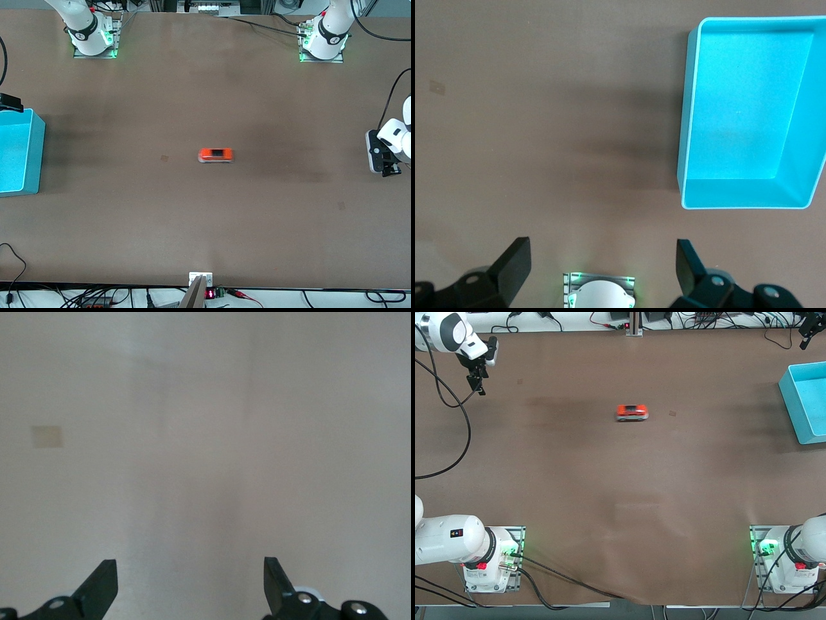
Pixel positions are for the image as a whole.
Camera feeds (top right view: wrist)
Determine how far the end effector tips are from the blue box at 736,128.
Around 436 millimetres

